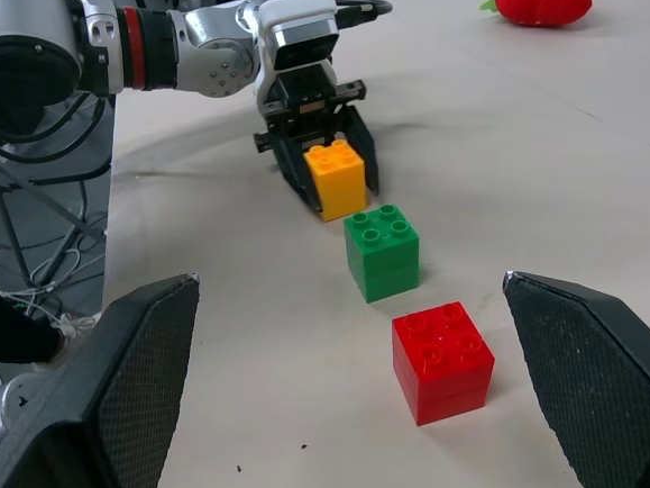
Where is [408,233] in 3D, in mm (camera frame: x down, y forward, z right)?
(-5, 222, 41)

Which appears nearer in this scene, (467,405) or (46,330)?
(467,405)

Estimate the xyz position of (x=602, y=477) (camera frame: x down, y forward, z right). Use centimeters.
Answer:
(3.7, 7.1, 4.3)

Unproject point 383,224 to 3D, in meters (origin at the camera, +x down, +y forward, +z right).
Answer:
(-0.010, 0.231, 0.030)

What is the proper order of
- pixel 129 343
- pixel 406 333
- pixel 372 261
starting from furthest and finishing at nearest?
pixel 372 261, pixel 406 333, pixel 129 343

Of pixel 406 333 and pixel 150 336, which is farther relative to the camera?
pixel 406 333

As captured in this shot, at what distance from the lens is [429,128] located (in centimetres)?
36.9

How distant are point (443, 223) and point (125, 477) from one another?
24.5cm

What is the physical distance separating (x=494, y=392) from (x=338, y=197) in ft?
0.481

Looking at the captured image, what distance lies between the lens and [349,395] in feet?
0.655

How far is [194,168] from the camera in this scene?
371 mm

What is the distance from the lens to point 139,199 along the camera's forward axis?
34.8 cm

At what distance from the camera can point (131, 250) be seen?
0.986 ft

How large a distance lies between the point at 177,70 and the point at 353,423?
10.90 inches

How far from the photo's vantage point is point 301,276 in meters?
0.260

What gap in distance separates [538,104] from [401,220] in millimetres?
235

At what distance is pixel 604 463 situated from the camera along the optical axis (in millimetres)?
70

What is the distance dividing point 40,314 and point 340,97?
54.67 inches

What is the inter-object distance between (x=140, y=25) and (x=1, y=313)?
978mm

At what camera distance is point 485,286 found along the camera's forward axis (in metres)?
0.239

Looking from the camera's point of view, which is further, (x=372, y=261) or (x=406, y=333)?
(x=372, y=261)

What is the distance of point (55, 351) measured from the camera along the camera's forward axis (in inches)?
45.17

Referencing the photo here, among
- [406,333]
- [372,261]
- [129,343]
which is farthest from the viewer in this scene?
[372,261]
